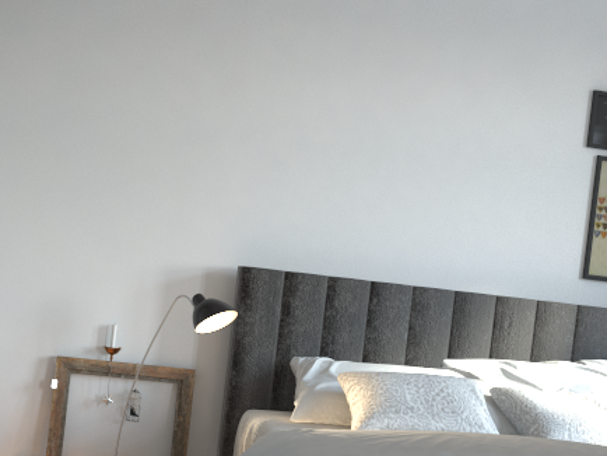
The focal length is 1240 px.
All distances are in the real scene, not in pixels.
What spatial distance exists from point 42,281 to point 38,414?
506 mm

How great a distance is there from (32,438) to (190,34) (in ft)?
5.43

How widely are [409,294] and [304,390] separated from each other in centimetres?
66

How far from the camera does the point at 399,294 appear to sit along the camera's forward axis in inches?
187

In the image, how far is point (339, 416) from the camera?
4250mm

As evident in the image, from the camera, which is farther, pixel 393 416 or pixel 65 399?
pixel 65 399

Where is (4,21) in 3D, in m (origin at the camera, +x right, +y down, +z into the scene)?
(-1.12, -0.77, 4.68)

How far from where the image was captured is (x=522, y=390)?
4.30 m

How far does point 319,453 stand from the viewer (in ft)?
11.3

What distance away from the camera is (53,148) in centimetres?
470

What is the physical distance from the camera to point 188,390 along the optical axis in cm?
473

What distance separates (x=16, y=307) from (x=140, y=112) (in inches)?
34.5

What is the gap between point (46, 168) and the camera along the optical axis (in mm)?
4693

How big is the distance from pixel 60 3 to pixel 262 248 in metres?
1.19

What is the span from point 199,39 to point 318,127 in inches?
22.4

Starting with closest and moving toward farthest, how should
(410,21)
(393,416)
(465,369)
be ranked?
1. (393,416)
2. (465,369)
3. (410,21)

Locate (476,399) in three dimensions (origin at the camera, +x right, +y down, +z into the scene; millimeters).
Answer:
(585, 581, 4177)

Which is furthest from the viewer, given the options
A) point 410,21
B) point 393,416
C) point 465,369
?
point 410,21

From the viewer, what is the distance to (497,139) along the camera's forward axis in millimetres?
5010

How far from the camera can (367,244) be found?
4907 mm

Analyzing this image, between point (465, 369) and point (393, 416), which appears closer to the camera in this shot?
point (393, 416)

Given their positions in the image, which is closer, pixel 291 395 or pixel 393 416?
pixel 393 416

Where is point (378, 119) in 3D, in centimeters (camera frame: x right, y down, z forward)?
(29, -42, 493)
